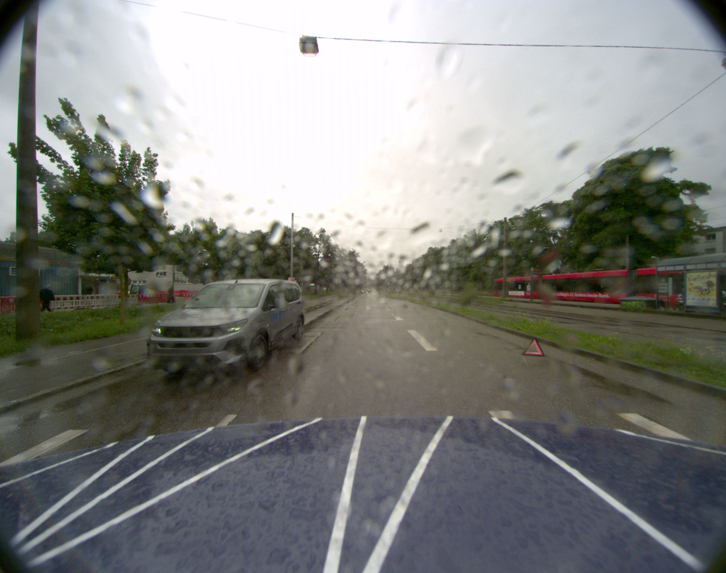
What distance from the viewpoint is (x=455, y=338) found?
319 inches

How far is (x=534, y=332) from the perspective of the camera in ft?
25.3

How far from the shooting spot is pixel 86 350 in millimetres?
6927

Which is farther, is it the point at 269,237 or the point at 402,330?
the point at 269,237

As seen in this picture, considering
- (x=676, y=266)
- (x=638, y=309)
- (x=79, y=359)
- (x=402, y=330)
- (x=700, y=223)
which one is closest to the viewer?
(x=79, y=359)

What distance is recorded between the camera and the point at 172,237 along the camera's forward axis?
60.2 ft

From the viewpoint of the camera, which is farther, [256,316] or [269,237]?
[269,237]

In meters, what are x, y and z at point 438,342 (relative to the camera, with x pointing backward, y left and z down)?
(-7.52, -2.18, 1.56)

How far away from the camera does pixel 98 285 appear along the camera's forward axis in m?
31.4

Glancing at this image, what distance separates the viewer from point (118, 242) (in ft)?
28.3

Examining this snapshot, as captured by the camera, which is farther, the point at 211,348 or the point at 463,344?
the point at 463,344

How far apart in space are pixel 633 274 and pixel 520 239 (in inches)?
1300

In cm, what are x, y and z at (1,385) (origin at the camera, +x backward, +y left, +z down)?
(-445, 634, 168)

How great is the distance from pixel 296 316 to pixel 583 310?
21.2 metres

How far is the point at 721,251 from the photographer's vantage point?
157 feet

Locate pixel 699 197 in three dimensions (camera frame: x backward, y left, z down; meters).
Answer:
(-31.55, -41.43, -11.37)

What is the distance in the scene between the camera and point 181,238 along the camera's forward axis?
82.9 ft

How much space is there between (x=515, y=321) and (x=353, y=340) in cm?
645

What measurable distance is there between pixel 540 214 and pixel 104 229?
55.3 meters

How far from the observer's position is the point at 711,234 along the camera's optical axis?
49.4 metres

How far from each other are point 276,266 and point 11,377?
32.9 m

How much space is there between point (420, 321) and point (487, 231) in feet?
208

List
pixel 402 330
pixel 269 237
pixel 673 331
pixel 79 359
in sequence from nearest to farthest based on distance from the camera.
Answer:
pixel 79 359, pixel 402 330, pixel 673 331, pixel 269 237
